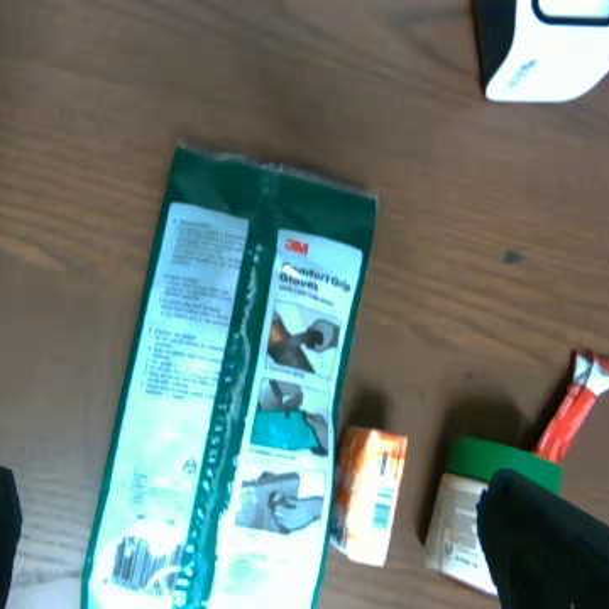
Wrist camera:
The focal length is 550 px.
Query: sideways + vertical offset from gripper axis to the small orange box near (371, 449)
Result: Right 7.4 centimeters and down 14.5 centimeters.
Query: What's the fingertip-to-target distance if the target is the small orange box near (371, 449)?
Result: 24.4 centimeters.
